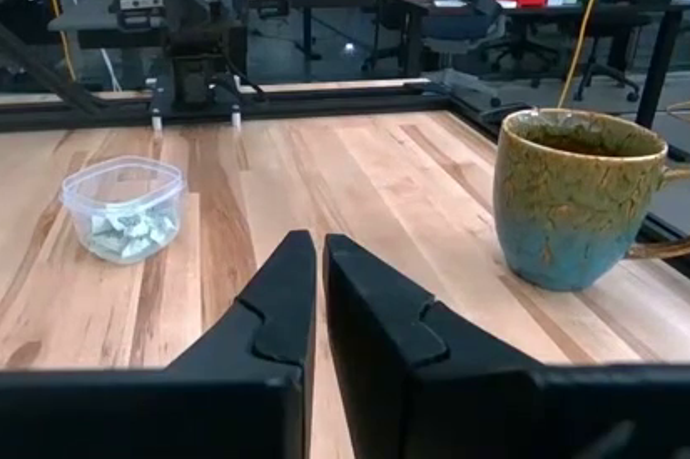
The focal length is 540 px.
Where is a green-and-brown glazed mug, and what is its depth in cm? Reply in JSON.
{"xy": [582, 169], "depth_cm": 33.7}
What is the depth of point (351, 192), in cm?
54.4
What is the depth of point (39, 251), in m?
0.44
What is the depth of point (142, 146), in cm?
66.4
